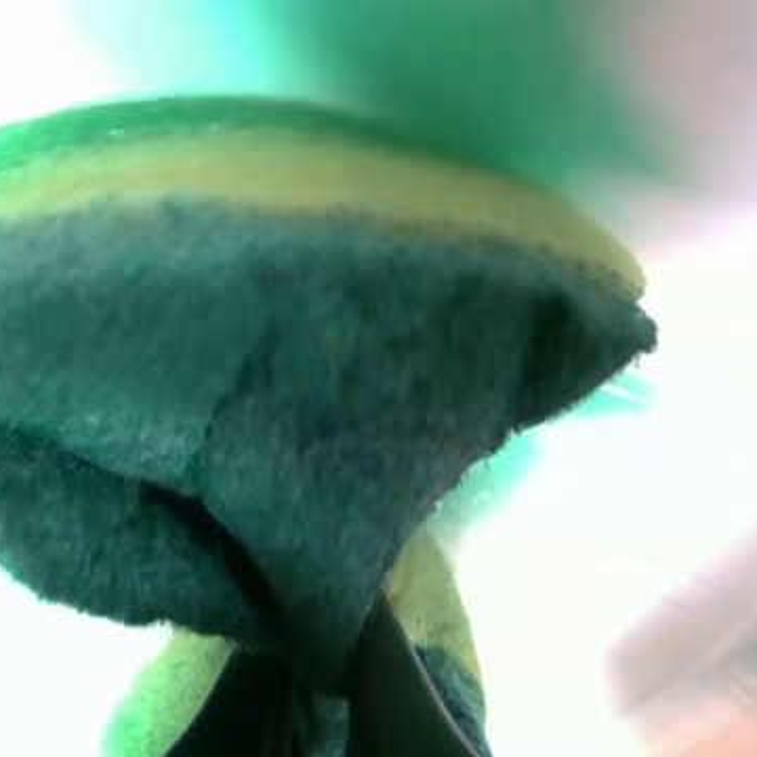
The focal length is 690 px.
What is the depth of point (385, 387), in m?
0.07
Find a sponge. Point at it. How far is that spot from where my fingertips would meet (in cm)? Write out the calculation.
Where the fingertips would meet: pixel (319, 622), depth ≈ 9.5 cm
Sponge: pixel (253, 312), depth ≈ 7.0 cm
Ahead = object depth − fingertip depth = 7.0 − 9.5 = -2.5 cm
Right of the fingertips ≈ -0.7 cm
Down from the fingertips ≈ -4.1 cm
Straight-line distance = √(ahead² + right² + down²) = √((-2.5)² + (-0.7)² + (-4.1)²) = 4.9 cm
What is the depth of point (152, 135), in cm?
7.5
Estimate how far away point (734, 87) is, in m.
0.09
